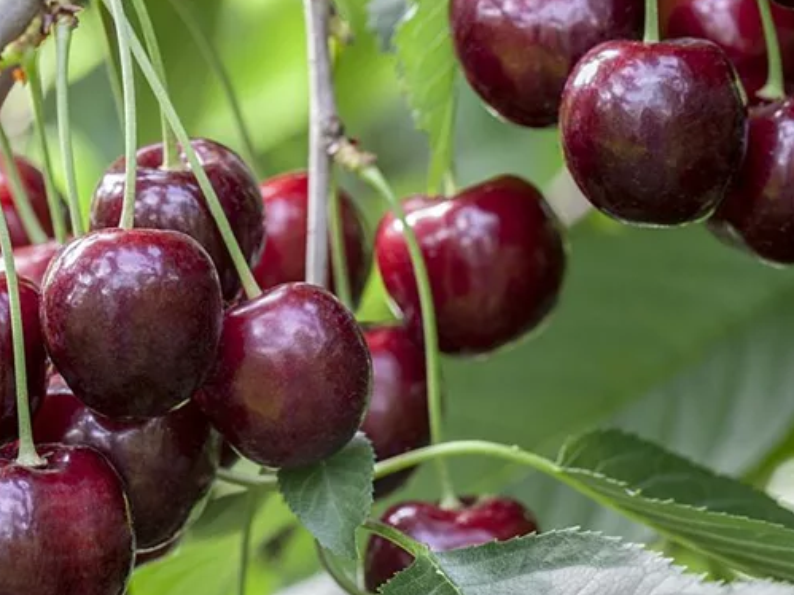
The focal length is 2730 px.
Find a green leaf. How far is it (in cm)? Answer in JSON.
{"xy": [333, 495], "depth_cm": 34.4}
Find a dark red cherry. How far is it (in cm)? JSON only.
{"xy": [31, 548], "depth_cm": 32.6}
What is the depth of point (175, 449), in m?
0.348
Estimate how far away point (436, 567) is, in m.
0.352
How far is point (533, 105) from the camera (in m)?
0.375
